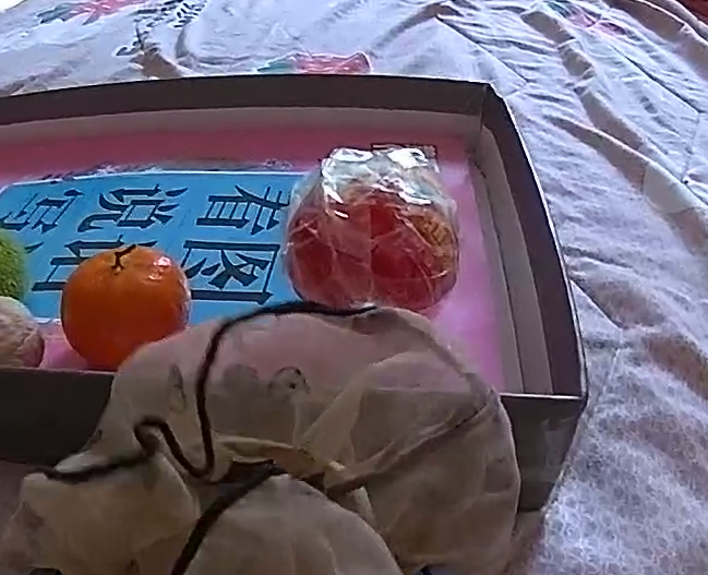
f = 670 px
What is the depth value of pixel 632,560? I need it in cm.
Roughly 14.3 centimetres.
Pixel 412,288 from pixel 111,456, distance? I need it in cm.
That's roughly 9.1 centimetres.
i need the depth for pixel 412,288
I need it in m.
0.172 metres or so.
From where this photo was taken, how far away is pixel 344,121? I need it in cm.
Maybe 33.7 centimetres.
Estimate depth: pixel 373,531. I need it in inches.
It's roughly 4.1 inches from the lens.
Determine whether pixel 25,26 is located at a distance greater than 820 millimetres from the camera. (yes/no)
No.
